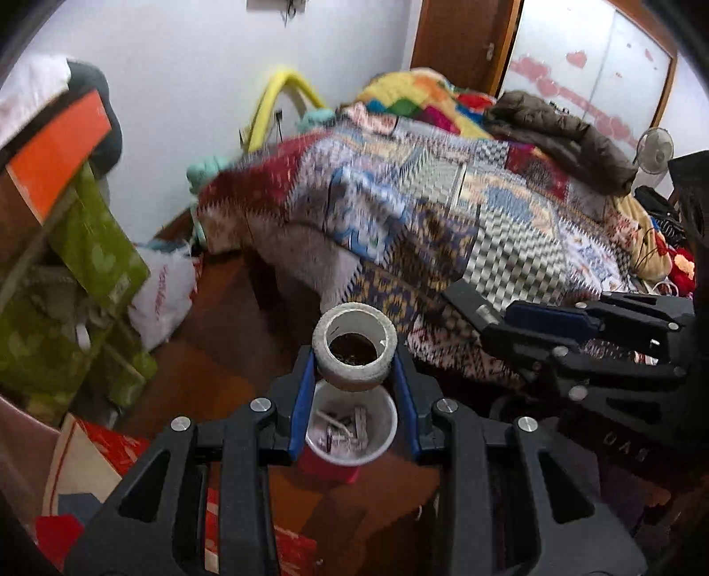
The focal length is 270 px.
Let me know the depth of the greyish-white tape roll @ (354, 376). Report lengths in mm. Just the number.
106

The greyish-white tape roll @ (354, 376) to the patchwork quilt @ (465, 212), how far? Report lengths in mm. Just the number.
411

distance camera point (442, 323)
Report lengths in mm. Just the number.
421

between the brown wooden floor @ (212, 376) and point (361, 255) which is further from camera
brown wooden floor @ (212, 376)

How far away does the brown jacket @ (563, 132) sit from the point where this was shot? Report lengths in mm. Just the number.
527

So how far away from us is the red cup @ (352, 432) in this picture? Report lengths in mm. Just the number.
592

